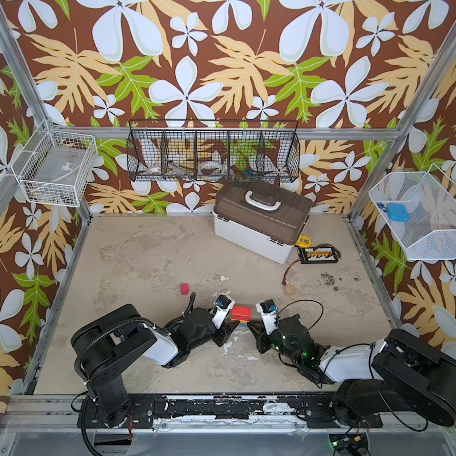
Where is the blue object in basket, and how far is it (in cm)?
(398, 212), 87.2 cm
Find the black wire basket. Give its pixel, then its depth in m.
(163, 150), 0.980 m
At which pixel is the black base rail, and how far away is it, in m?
(316, 410), 0.755 m
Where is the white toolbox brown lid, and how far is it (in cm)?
(264, 219), 96.4 cm
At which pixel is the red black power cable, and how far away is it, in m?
(283, 282), 1.009 m
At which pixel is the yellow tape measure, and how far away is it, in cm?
(304, 241), 111.2 cm
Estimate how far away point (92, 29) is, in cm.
73.5
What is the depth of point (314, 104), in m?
0.89
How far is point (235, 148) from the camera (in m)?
0.97
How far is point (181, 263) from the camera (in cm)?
107.6
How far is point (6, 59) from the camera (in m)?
0.77
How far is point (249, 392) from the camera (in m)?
0.81
